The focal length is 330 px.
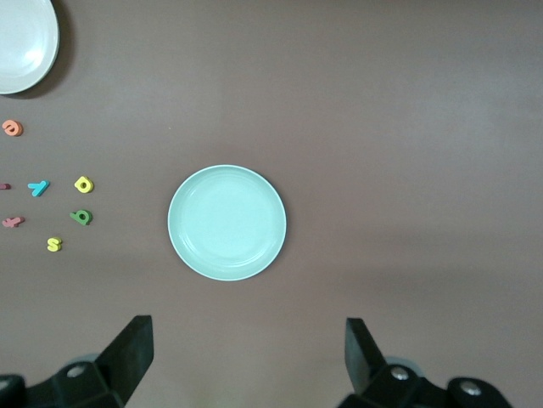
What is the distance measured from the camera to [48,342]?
0.623m

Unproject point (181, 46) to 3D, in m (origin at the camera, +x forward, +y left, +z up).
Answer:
(0.526, 0.149, 0.256)

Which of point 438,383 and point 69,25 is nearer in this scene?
point 69,25

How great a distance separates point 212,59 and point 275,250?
329 mm

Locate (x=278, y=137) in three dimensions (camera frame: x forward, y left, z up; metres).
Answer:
(0.545, -0.008, 0.113)

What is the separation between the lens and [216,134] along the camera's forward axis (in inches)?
21.56

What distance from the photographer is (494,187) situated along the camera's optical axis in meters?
0.548

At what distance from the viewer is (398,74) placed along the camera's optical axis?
1.714 ft

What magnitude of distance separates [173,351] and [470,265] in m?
0.564

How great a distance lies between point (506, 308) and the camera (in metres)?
0.582

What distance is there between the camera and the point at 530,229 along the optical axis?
0.558 meters

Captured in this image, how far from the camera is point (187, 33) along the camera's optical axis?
1.713 feet

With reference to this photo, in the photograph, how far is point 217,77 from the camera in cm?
53.2

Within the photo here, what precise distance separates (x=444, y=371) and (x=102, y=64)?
81.1cm

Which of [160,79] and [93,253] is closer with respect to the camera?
[160,79]

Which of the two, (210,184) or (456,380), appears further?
(210,184)

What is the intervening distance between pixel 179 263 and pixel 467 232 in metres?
0.508

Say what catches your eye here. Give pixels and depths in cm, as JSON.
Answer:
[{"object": "green plate", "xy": [226, 223], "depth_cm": 56.9}]
